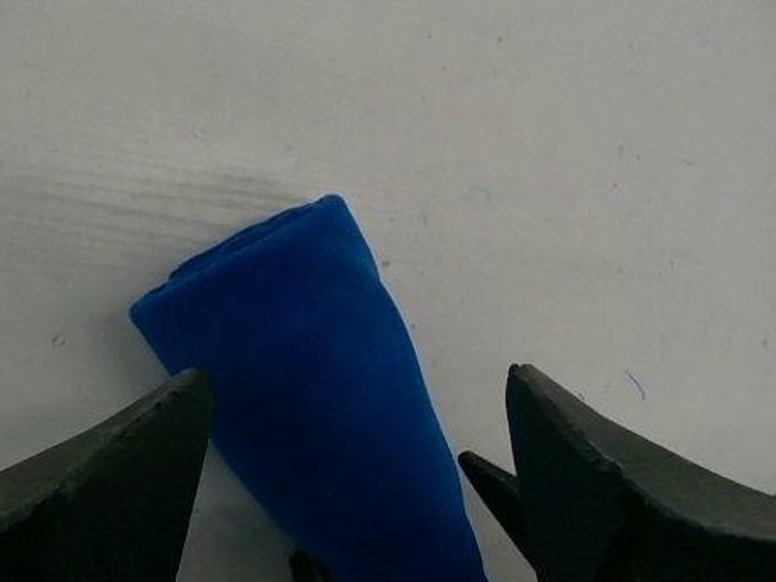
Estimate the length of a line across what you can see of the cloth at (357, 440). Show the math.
Real size ≈ 6.8 cm
Endpoints: (256, 496), (429, 401)
Apparent size = √((429 - 256)² + (496 - 401)²) = 197 px
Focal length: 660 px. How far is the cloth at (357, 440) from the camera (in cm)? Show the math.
Distance = focal length · real size / apparent size = 660 · 6.8 / 197 = 22.8 cm
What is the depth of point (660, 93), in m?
0.400
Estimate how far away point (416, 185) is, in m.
0.305
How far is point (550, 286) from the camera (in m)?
0.346
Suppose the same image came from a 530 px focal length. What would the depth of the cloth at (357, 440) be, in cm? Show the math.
Distance = focal length · real size / apparent size = 530 · 6.8 / 197 = 18.3 cm
